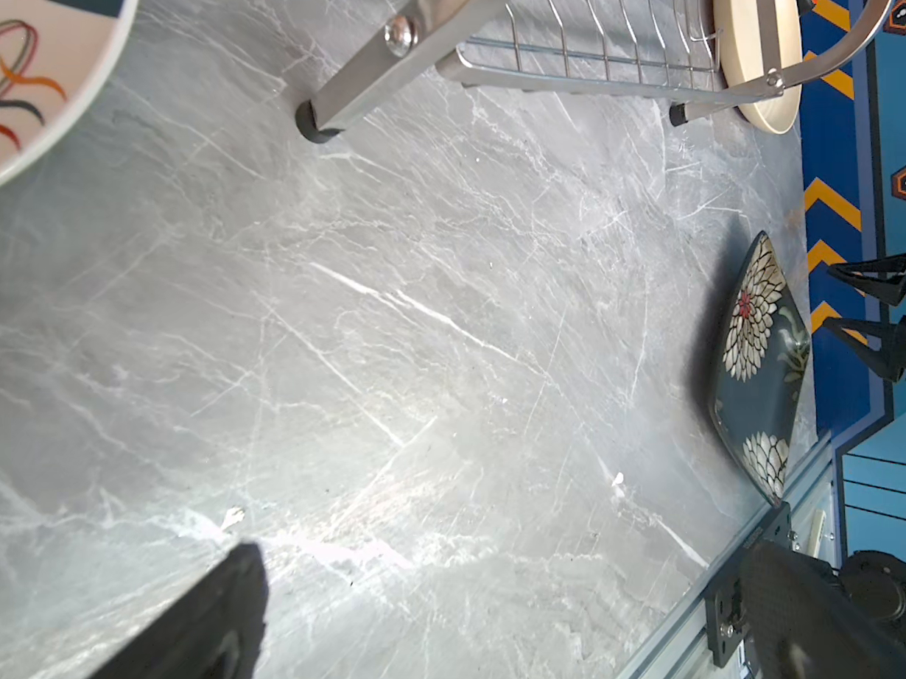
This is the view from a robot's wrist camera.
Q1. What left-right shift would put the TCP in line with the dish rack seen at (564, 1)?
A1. 3.9 centimetres right to line up with the dish rack seen at (564, 1).

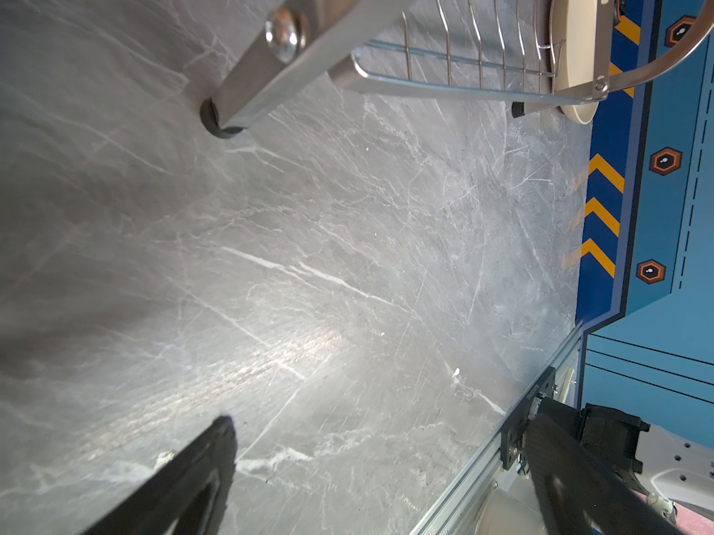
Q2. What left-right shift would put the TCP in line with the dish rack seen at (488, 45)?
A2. 10.2 centimetres right to line up with the dish rack seen at (488, 45).

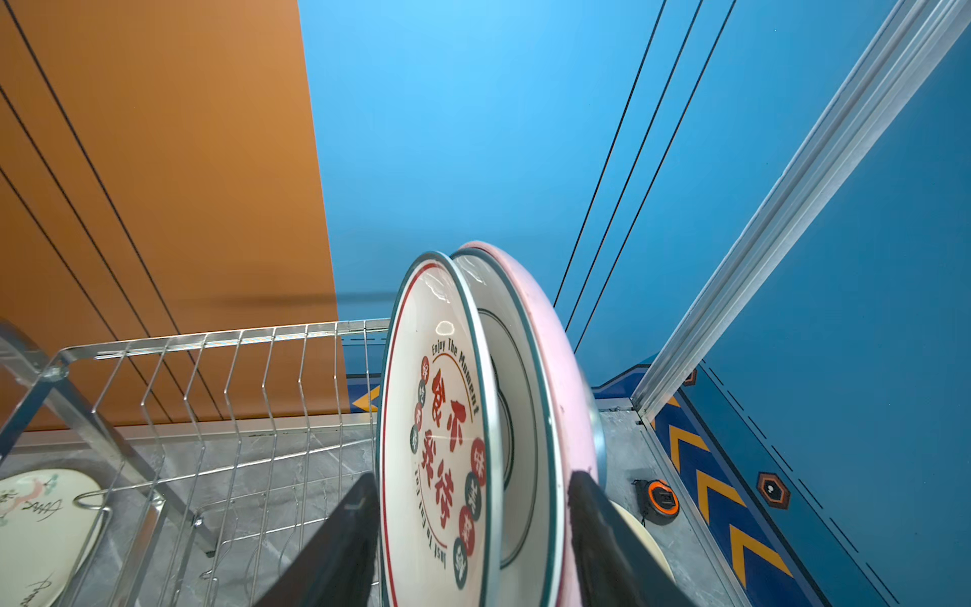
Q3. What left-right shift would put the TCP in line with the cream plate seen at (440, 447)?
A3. 1.7 centimetres left to line up with the cream plate seen at (440, 447).

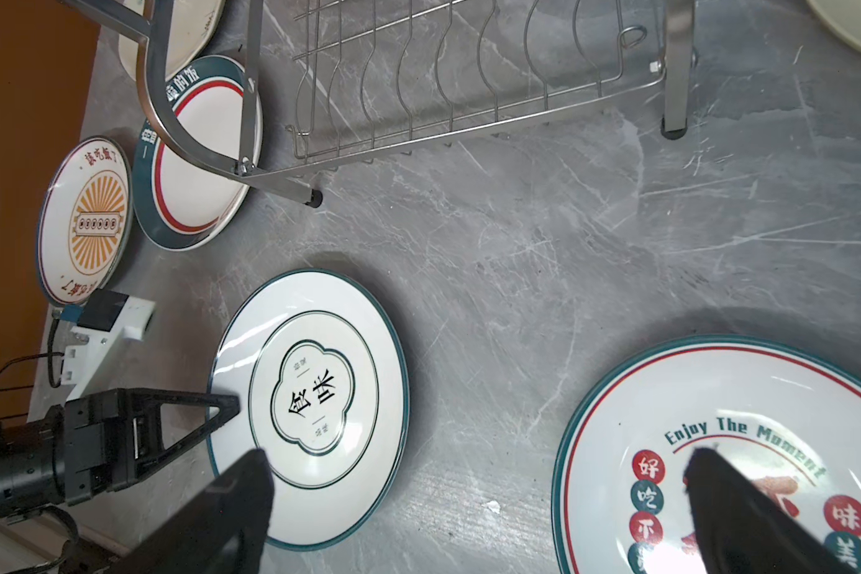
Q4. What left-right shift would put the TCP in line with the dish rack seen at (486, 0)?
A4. 1.1 centimetres right to line up with the dish rack seen at (486, 0).

